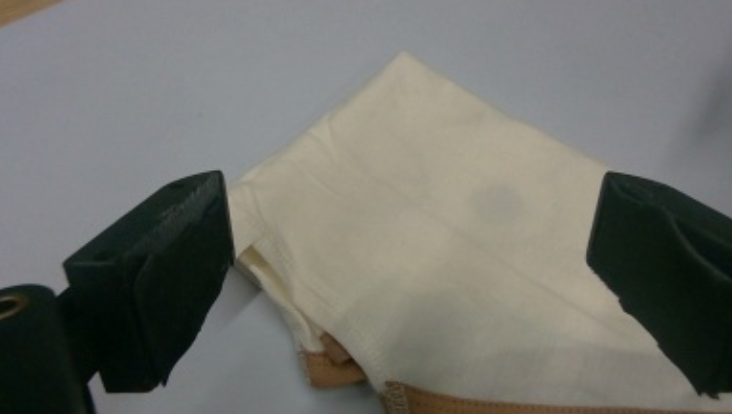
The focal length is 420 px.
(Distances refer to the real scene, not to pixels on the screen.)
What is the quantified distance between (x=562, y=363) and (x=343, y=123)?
0.444ft

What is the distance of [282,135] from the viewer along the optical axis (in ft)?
0.68

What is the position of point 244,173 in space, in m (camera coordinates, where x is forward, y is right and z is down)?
(0.192, -0.056, -0.015)

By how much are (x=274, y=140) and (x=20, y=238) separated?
0.11 m

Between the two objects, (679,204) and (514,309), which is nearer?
(679,204)

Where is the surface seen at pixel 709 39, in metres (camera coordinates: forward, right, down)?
(0.267, 0.230, -0.112)

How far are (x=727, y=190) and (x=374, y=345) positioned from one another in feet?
0.64

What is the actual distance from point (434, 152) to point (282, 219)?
79 millimetres

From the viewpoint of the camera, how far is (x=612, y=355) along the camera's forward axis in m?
0.15

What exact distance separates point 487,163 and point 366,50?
0.10m

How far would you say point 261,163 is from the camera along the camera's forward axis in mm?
186

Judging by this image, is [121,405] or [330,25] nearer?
[121,405]

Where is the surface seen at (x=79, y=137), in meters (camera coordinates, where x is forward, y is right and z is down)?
(0.200, -0.135, -0.033)

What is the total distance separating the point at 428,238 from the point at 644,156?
0.425ft

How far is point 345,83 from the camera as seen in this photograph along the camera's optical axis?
230mm

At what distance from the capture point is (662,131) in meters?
0.22

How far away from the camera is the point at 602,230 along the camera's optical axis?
0.282ft

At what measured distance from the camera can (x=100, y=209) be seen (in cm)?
17.9

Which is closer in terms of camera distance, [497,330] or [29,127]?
[497,330]

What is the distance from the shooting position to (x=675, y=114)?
228 mm

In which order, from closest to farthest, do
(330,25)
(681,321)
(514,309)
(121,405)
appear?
(681,321) < (121,405) < (514,309) < (330,25)

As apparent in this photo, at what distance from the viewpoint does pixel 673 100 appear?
0.23 meters

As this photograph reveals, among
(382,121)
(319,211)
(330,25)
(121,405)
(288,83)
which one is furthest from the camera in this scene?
(330,25)
